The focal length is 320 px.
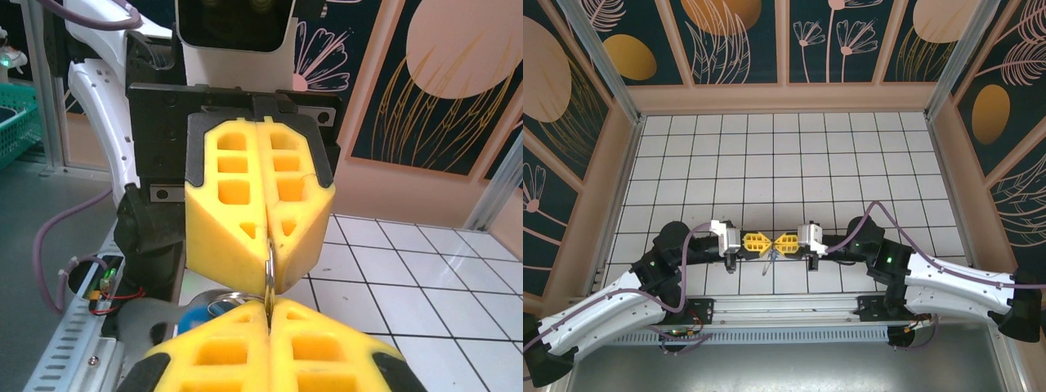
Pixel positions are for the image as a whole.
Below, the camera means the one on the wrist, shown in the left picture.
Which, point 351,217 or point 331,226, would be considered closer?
point 331,226

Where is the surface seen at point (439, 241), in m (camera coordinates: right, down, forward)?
(0.389, 0.091, 0.700)

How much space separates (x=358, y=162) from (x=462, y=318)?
369mm

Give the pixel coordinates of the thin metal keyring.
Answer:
[269,282]

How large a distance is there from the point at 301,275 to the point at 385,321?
17.05 inches

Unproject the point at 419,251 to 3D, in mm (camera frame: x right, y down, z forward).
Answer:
(319, 106, 646)

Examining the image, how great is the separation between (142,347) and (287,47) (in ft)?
1.169

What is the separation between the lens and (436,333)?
469mm

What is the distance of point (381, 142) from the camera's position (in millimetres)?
717

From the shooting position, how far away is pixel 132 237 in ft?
1.171

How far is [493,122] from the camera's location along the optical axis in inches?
28.12

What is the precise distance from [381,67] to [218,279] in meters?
0.657

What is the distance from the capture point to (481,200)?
0.813 metres

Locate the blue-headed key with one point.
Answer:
(197, 317)

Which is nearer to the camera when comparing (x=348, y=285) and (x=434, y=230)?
(x=348, y=285)

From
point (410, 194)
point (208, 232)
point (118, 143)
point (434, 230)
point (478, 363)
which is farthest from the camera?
point (410, 194)

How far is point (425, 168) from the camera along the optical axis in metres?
0.757

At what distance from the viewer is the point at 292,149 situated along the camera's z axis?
4.88 inches

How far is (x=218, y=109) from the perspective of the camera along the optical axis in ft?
0.445
